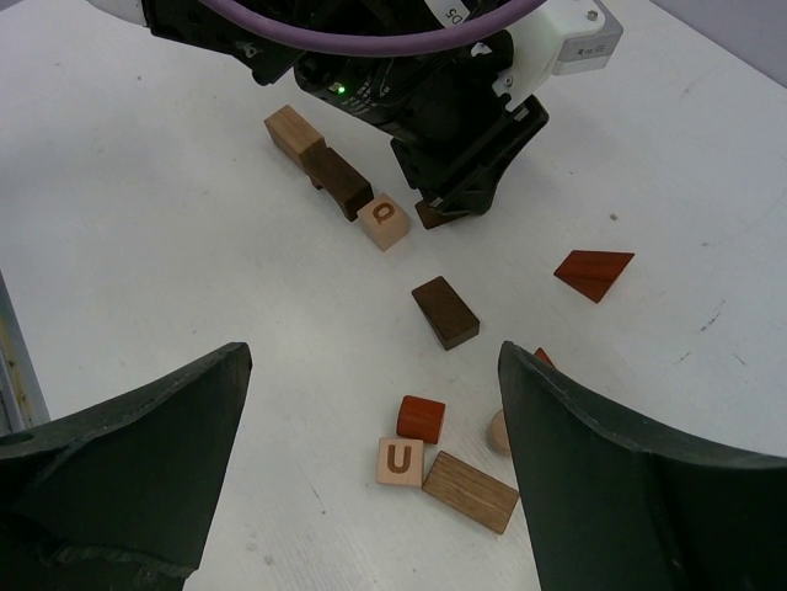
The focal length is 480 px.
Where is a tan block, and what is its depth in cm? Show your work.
Pixel: (293, 129)
Edge pixels: (280, 149), (307, 122)
Size in pixels = sqrt((307 - 280)**2 + (149 - 122)**2) = 38 px
Actual size ~ 3.6 cm
Depth = focal length * actual size / size in pixels = 480 * 3.6 / 38 = 45.5 cm
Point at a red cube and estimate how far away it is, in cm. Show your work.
Pixel: (421, 419)
Edge pixels: (398, 414), (442, 425)
Size in pixels = sqrt((442 - 398)**2 + (425 - 414)**2) = 45 px
Actual size ~ 3.1 cm
Depth = focal length * actual size / size in pixels = 480 * 3.1 / 45 = 33.1 cm
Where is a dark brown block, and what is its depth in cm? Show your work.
Pixel: (445, 312)
Edge pixels: (427, 322), (462, 302)
Size in pixels = sqrt((462 - 427)**2 + (322 - 302)**2) = 40 px
Actual size ~ 3.1 cm
Depth = focal length * actual size / size in pixels = 480 * 3.1 / 40 = 37.2 cm
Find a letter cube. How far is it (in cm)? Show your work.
Pixel: (385, 222)
Edge pixels: (369, 203), (399, 239)
Size in pixels = sqrt((399 - 369)**2 + (239 - 203)**2) = 47 px
Actual size ~ 3.9 cm
Depth = focal length * actual size / size in pixels = 480 * 3.9 / 47 = 39.8 cm
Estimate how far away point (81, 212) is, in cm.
47.5
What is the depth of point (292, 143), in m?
0.441
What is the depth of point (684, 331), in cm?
36.3
